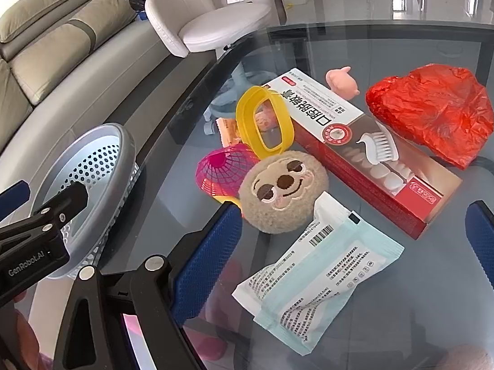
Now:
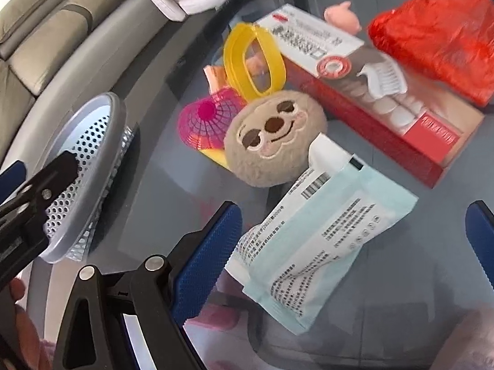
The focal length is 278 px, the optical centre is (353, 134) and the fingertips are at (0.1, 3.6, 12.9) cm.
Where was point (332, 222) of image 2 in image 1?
[335, 265]
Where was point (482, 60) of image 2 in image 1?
[464, 130]
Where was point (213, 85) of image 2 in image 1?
[224, 136]
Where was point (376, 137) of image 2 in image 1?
[371, 197]
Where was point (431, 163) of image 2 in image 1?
[416, 220]
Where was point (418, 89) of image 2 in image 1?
[408, 155]
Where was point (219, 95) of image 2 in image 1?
[230, 147]
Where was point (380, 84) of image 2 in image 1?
[376, 152]
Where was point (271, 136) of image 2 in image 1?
[283, 191]
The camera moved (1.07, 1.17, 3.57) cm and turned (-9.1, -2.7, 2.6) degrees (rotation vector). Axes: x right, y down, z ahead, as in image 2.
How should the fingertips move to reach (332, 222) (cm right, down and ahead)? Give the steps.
Same point in image 1: (335, 265)
Lens distortion: large, but it mostly cancels out here
With the camera's turn undone = (335, 265) rotated by (9.1, 2.7, -2.6) degrees = (353, 215)
Disparity in x = 353 - 332 = 21 px
Pixels from centre = 353 - 353 = 0 px
Depth = (focal length * move right - pixels from centre * move ahead) / disparity = (278 * 1.07 - 0 * 3.57) / 21 = (297.46 - 0) / 21 = 297.46 / 21 = 14.2 cm
Right of the camera ≈ -1.1 cm
Down from the camera ≈ 4.7 cm
Offset = (right, down, depth) - fingertips = (-1.1, 4.7, 14.2) - (0.1, 3.6, 12.9) = (-1.2, 1.1, 1.3) cm
If I closed now, would that point be between the fingertips? maybe
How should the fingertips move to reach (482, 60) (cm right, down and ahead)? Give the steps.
Same point in image 1: (464, 130)
Lens distortion: too large to triangulate
Depth ≈ 18.7 cm
Right of the camera ≈ 9.7 cm
Down from the camera ≈ -5.6 cm
Offset = (right, down, depth) - fingertips = (9.7, -5.6, 18.7) - (0.1, 3.6, 12.9) = (9.6, -9.2, 5.8) cm
If I closed now, would that point be between the fingertips? no
